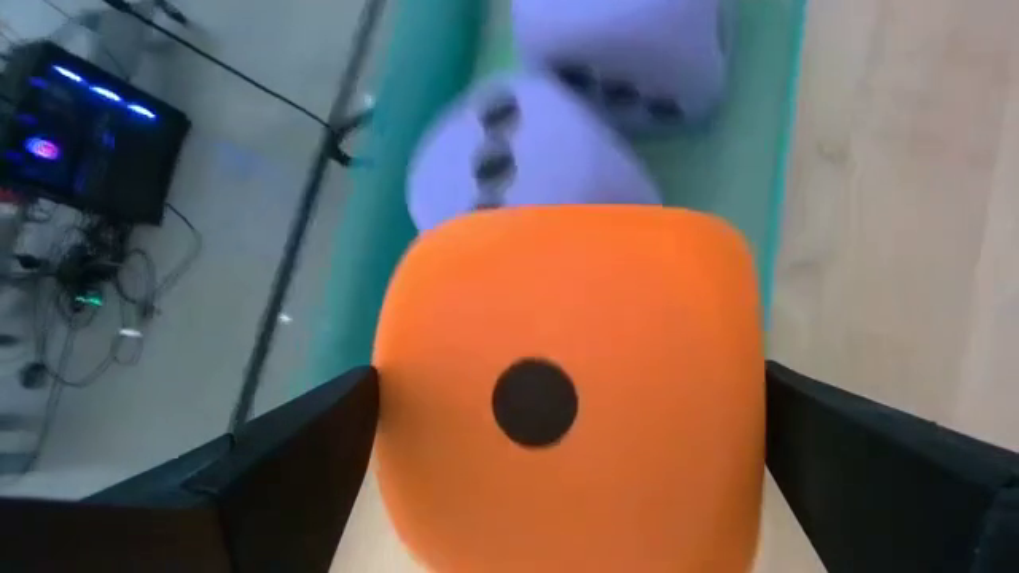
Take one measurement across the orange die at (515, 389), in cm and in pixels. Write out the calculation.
Actual size ≈ 7.4 cm
Endpoints: (382, 389), (763, 389)
Apparent size = 763 − 382 = 381 px
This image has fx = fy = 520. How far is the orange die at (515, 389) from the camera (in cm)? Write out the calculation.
Depth = focal length × actual size ÷ apparent size = 520 × 7.4 ÷ 381 = 10.1 cm
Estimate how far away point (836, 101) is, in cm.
21.2
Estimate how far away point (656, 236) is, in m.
0.097
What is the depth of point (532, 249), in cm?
9.9
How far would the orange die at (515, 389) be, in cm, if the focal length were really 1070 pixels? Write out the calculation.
Depth = focal length × actual size ÷ apparent size = 1070 × 7.4 ÷ 381 = 20.8 cm
